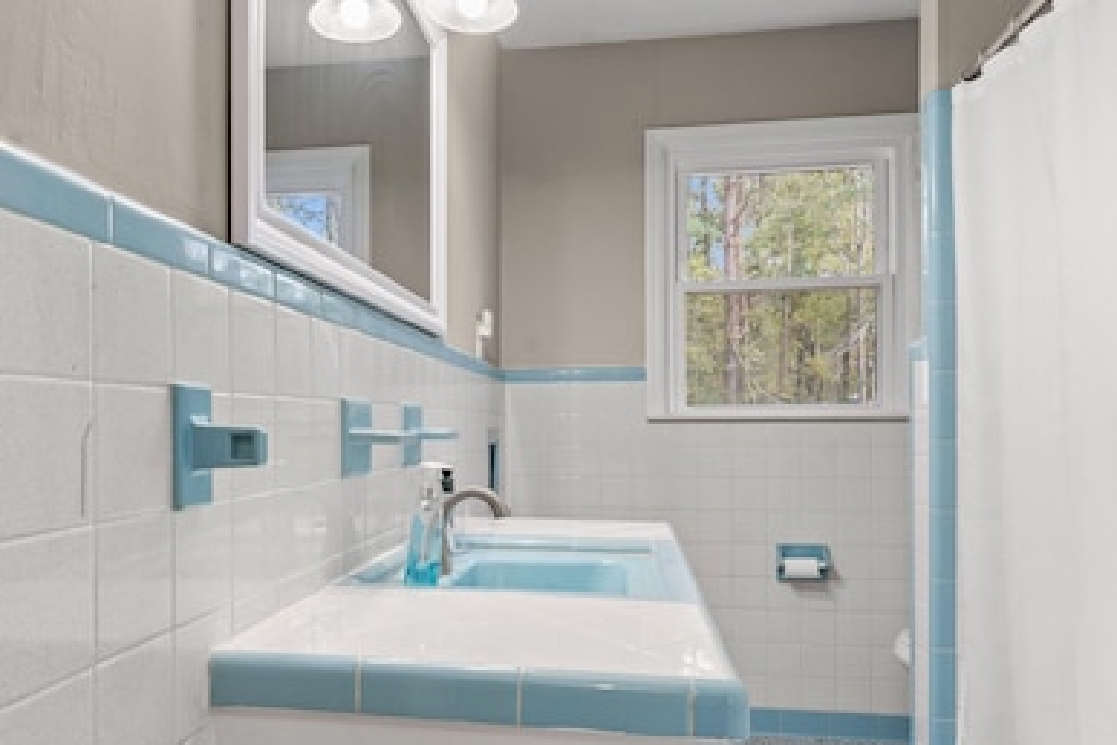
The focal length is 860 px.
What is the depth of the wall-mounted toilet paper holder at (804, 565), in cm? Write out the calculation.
Endpoints: (776, 563), (832, 563)
Real size ≈ 18.8 cm
Apparent size = 832 - 776 = 56 px
Distance from the camera = focal length * real size / apparent size = 860 * 18.8 / 56 = 288.7 cm
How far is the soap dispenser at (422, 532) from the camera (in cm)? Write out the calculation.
Endpoints: (430, 464), (421, 585)
Real size ≈ 20.5 cm
Apparent size = sqrt((430 - 421)^2 + (585 - 464)^2) = 121 px
Distance from the camera = focal length * real size / apparent size = 860 * 20.5 / 121 = 145.7 cm
